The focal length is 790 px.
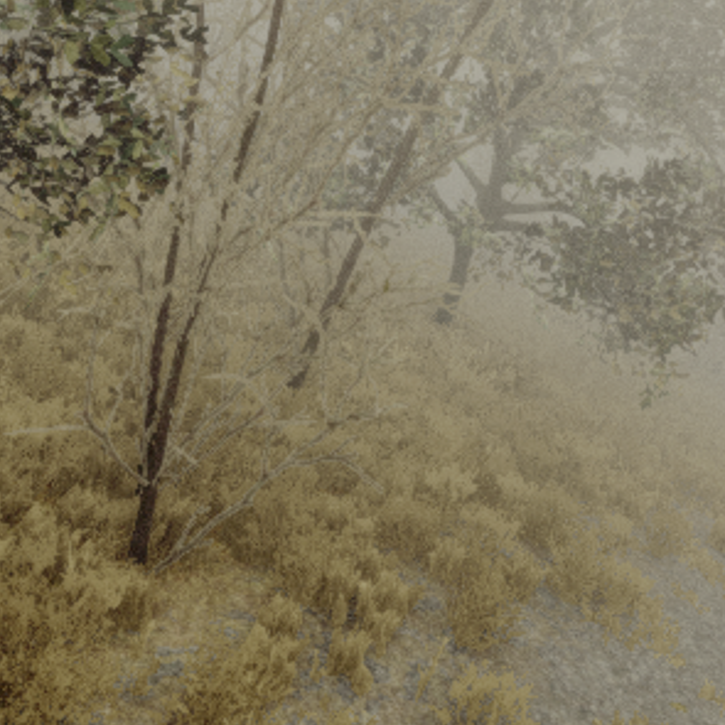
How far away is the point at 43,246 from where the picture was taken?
6915 mm

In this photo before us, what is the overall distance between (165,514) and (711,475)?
34.2ft

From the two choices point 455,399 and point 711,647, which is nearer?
point 711,647

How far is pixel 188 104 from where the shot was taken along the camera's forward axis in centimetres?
645

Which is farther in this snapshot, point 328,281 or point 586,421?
point 586,421

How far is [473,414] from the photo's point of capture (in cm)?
1210

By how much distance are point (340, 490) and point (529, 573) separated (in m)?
2.24

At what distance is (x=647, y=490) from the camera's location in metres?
12.5

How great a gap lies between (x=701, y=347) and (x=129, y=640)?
93.8 ft

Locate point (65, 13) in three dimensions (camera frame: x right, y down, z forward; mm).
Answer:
(-1700, -2045, 4552)

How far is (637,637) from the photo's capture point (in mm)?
7668

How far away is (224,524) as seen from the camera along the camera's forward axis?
686cm

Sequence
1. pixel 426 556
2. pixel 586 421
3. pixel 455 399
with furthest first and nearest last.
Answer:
1. pixel 586 421
2. pixel 455 399
3. pixel 426 556

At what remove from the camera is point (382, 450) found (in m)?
9.22

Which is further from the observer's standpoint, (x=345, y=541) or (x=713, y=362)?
(x=713, y=362)

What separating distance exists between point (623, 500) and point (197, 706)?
8.19 metres

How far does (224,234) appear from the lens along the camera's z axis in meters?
4.68

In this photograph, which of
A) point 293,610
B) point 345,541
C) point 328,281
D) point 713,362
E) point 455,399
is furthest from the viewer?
point 713,362

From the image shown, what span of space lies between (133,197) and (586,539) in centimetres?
1265

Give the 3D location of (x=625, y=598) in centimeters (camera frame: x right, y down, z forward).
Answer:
(266, 229, 797)

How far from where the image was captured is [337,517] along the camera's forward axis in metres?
7.40

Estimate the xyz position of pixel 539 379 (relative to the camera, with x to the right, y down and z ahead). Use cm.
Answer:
(345, 26, 1489)

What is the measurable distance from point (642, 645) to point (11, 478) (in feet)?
18.8
